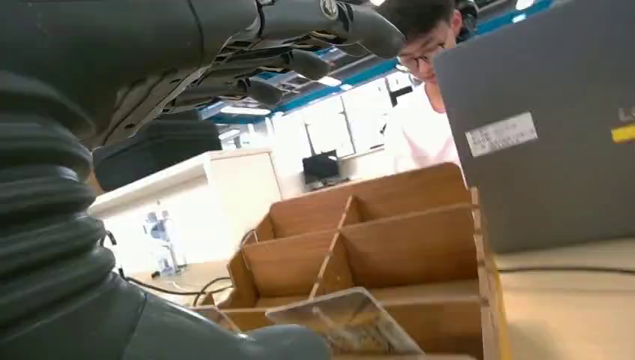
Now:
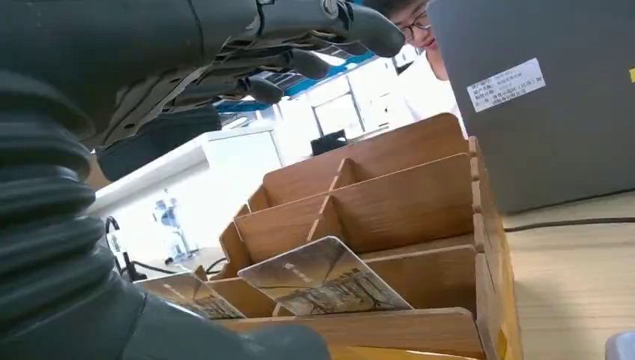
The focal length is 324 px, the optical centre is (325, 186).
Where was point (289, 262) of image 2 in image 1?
[316, 307]
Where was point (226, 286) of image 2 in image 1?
[238, 314]
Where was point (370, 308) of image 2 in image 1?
[384, 351]
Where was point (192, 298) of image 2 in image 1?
hidden
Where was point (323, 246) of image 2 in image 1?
[351, 297]
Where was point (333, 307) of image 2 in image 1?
[350, 347]
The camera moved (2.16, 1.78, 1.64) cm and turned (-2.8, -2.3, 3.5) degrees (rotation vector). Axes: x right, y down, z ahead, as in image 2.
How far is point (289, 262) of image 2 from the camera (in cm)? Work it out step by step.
In image 1: (316, 307)
Lens distortion: small
Corrected for the turn = (316, 307) rotated by (2.8, 2.3, -3.5) degrees = (336, 289)
Shift in x = 336 − 289 = 47 px
Pixels from centre = 336 − 325 = 11 px
Depth = (focal length × move right − pixels from centre × move ahead) / shift = (324 × 2.16 − 11 × 1.64) / 47 = (699.84 − 18.04) / 47 = 681.8 / 47 = 14.5 cm
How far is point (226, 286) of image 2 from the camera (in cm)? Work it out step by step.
In image 1: (238, 314)
Lens distortion: small
Corrected for the turn = (238, 314) rotated by (2.8, 2.3, -3.5) degrees = (260, 299)
Shift in x = 260 − 226 = 34 px
Pixels from centre = 260 − 325 = -65 px
Depth = (focal length × move right − pixels from centre × move ahead) / shift = (324 × 2.16 − (-65) × 1.64) / 34 = (699.84 − (-106.6)) / 34 = 806.44 / 34 = 23.7 cm
